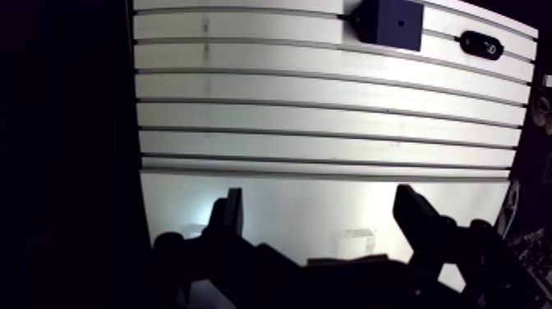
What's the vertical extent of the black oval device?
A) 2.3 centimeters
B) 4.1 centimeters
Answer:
B) 4.1 centimeters
